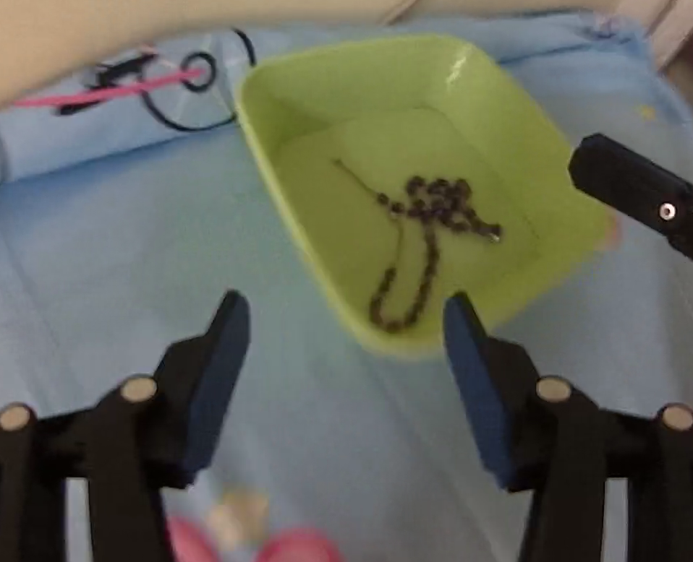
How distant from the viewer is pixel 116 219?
0.215 m

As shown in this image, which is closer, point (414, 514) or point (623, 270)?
point (414, 514)

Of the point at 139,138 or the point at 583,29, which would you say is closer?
the point at 139,138

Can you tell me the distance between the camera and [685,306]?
0.273m

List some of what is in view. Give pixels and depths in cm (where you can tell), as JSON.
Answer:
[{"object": "cloth", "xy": [108, 248], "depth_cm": 20.9}, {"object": "lime-green tray", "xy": [477, 89], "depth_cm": 27.3}, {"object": "dark beaded necklace", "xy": [426, 234]}]

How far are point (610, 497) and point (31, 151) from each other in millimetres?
377

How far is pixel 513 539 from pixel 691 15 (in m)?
0.616

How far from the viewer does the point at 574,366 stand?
238mm

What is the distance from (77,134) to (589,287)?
32.1 cm

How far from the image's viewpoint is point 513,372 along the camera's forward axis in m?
0.083

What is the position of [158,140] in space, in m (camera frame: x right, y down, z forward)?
(-0.109, -0.078, 0.232)

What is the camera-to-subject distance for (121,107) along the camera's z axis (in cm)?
20.4

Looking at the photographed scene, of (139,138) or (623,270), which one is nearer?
(139,138)

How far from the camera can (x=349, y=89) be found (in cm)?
26.4

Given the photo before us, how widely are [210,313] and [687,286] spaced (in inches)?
13.50

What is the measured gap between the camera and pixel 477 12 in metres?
0.321

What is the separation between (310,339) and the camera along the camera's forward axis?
21.6 cm

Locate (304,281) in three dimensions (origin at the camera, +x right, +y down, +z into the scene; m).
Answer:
(-0.021, 0.000, 0.228)
